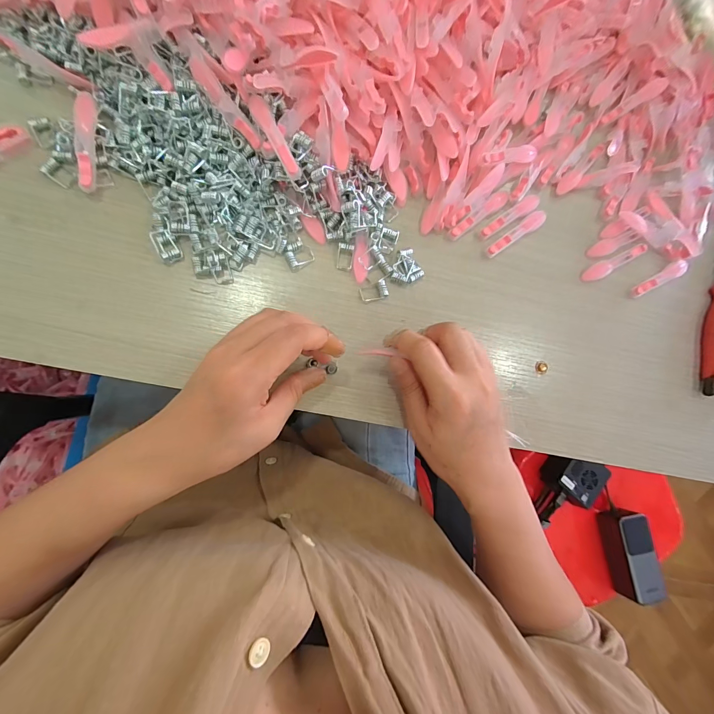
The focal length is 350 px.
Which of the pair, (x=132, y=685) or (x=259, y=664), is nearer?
(x=132, y=685)

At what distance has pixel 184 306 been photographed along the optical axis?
0.28 meters

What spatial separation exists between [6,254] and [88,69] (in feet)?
0.53

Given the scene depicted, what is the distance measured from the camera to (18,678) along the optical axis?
0.478ft

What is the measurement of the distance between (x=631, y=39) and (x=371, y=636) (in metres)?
0.58

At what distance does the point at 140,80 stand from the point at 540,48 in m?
0.36

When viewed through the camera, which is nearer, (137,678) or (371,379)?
(137,678)

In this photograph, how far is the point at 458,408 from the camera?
0.23m

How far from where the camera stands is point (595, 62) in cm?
35.9

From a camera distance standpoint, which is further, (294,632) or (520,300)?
(520,300)

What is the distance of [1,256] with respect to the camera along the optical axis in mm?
262

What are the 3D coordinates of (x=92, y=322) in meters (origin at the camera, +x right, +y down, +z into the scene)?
(-0.202, -0.027, 0.264)

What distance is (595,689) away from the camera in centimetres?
22.9

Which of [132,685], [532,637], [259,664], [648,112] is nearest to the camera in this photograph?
[132,685]

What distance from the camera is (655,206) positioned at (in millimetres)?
338

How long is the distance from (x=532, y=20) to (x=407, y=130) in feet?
0.59

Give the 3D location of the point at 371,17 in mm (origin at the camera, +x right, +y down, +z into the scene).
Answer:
(11, -270, 275)

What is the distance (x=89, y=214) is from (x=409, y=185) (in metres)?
0.27

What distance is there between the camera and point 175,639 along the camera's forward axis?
15.8 cm

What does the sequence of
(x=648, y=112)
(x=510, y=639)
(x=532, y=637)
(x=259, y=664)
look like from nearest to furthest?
1. (x=259, y=664)
2. (x=510, y=639)
3. (x=532, y=637)
4. (x=648, y=112)

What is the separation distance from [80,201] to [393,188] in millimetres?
256

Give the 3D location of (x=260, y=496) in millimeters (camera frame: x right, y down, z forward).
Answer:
(-91, 131, 326)

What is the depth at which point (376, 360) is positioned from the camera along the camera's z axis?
285 mm
